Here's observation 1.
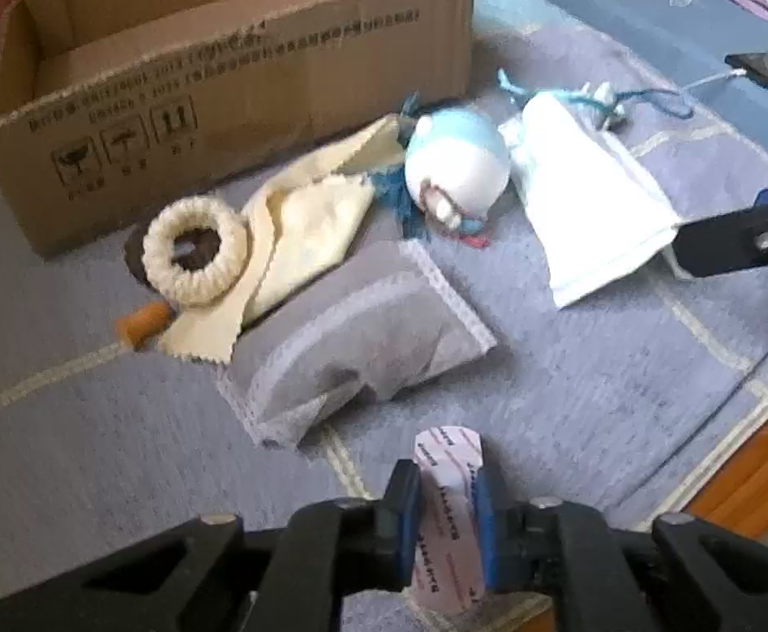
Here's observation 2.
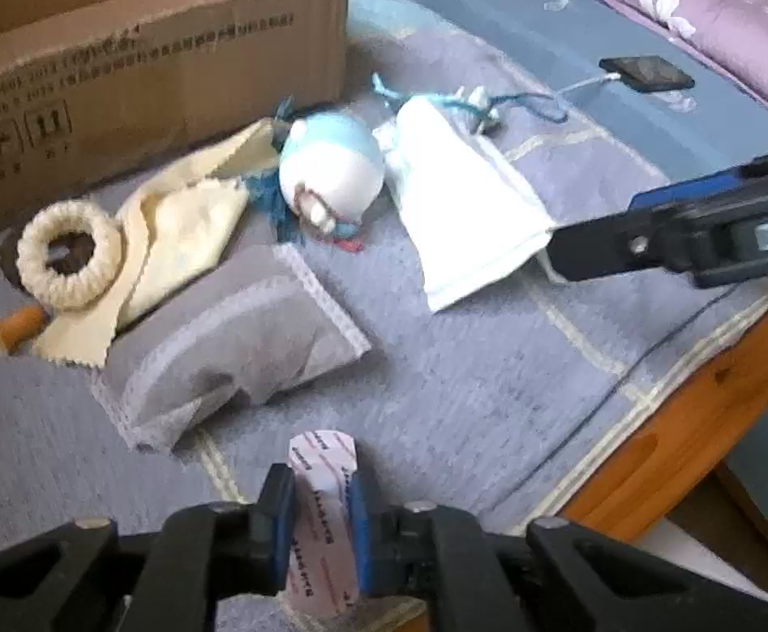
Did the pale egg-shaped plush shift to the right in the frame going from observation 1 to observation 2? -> no
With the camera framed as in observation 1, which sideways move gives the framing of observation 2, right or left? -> right
